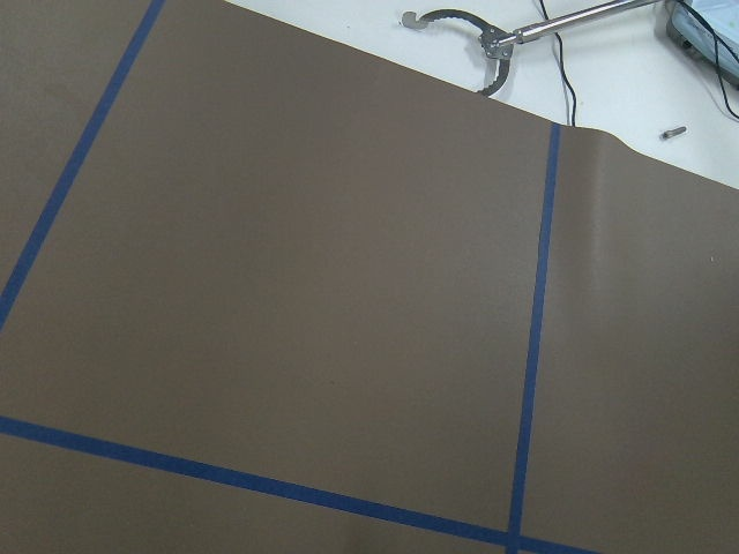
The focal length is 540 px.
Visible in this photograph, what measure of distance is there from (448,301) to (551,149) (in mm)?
205

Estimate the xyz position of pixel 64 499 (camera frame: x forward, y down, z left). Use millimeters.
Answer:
(345, 141, 197)

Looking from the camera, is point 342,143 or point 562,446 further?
point 342,143

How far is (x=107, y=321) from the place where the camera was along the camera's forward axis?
38.5 centimetres

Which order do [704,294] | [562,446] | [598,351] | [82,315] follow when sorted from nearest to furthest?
[82,315] → [562,446] → [598,351] → [704,294]

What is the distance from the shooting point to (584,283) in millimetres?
498

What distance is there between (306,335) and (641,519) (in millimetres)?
313

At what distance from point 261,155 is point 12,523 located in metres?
0.32

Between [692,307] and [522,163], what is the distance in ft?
0.71

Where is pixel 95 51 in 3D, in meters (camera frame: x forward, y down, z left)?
(0.449, -0.192, 0.230)

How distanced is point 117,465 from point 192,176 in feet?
0.73

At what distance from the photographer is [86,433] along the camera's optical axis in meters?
0.36

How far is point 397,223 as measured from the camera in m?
0.47

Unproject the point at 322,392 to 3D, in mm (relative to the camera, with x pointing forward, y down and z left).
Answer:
(407, 86, 36)

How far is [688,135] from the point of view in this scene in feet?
2.46

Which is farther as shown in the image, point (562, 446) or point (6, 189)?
point (562, 446)

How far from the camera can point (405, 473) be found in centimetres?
40.4

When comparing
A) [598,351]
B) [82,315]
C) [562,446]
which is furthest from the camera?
[598,351]

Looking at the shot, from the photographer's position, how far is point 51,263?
15.27 inches

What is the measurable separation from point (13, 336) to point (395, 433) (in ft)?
0.92

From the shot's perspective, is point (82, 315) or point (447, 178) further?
point (447, 178)

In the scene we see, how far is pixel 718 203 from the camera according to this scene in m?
0.57

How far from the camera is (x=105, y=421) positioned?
1.197 feet
